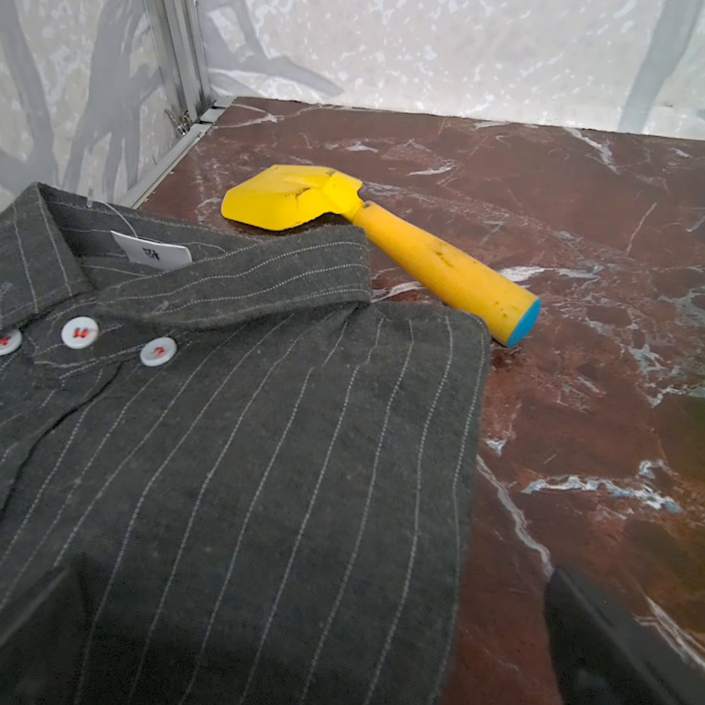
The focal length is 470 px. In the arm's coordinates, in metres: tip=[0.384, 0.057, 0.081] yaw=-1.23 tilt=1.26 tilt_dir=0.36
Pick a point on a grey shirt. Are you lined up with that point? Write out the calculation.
Grey shirt: pixel (252, 479)
Spot straight below the gripper: (309, 604)
Offset right in the picture ≈ -0.012 m
Offset up in the picture ≈ 0.022 m
Picture right, in the arm's axes = (cos(yaw), sin(yaw)) = (cos(-1.23), sin(-1.23)) = (0.334, -0.942)
Picture up, in the arm's axes = (-sin(yaw), cos(yaw)) = (0.942, 0.334)
Move = offset right · picture right + offset up · picture up = -0.012 · (0.334, -0.942) + 0.022 · (0.942, 0.334) = (0.017, 0.019) m
New position = tip + move = (0.384, 0.057) + (0.017, 0.019) = (0.401, 0.076) m
Distance to move = √(0.017² + 0.019²) = 0.025 m
Lined up (within 0.02 m)? 0.025 ≥ 0.02, so no
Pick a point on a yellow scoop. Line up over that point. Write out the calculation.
Yellow scoop: pixel (289, 195)
Spot straight below the gripper: (309, 604)
Offset right in the picture ≈ -0.011 m
Offset up in the picture ≈ 0.214 m
Picture right, in the arm's axes = (cos(yaw), sin(yaw)) = (cos(-1.23), sin(-1.23)) = (0.334, -0.942)
Picture up, in the arm's axes = (-sin(yaw), cos(yaw)) = (0.942, 0.334)
Move = offset right · picture right + offset up · picture up = -0.011 · (0.334, -0.942) + 0.214 · (0.942, 0.334) = (0.198, 0.082) m
New position = tip + move = (0.384, 0.057) + (0.198, 0.082) = (0.582, 0.139) m
Distance to move = √(0.198² + 0.082²) = 0.214 m
Lined up to begin with (within 0.02 m)? 0.214 ≥ 0.02, so no
